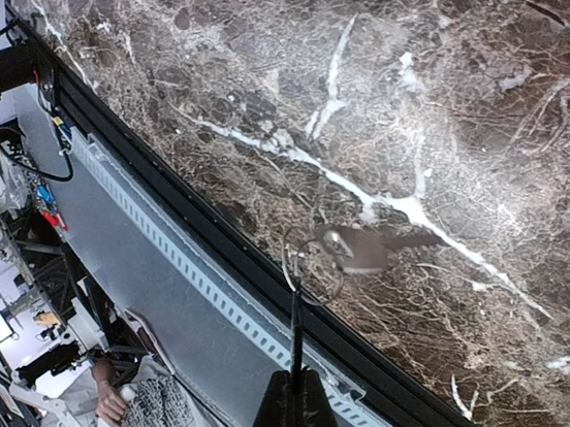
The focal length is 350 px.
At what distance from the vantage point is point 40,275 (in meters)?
2.886

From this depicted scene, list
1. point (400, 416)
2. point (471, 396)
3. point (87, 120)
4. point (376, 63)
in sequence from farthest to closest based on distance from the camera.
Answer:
point (87, 120), point (400, 416), point (471, 396), point (376, 63)

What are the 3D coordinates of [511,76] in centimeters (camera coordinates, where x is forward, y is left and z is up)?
(11.6, -9.2, 5.5)

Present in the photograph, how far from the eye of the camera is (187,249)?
336mm

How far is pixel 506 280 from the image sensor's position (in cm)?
15.7

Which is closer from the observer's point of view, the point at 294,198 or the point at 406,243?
the point at 406,243

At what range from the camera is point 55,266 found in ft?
9.833

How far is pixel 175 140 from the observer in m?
0.272

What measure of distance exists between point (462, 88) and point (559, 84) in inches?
1.69

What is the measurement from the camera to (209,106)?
9.05 inches

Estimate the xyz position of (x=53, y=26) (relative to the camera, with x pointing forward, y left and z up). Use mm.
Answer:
(331, 289, 230)

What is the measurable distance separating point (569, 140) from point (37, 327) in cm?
400.7

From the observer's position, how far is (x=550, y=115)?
112 millimetres

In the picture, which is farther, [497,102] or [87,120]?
[87,120]

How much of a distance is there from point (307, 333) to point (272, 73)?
0.680 ft

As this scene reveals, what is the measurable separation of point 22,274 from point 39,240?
44.6 cm

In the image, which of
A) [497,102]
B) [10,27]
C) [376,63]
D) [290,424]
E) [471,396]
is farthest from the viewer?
[10,27]

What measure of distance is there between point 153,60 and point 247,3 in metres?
0.106

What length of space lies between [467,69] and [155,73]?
0.723ft

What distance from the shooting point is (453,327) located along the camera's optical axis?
19.1 centimetres

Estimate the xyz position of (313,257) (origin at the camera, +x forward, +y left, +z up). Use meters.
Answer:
(0.237, -0.019, -0.030)

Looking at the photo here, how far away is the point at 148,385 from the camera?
0.841 meters

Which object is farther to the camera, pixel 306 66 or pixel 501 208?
pixel 306 66
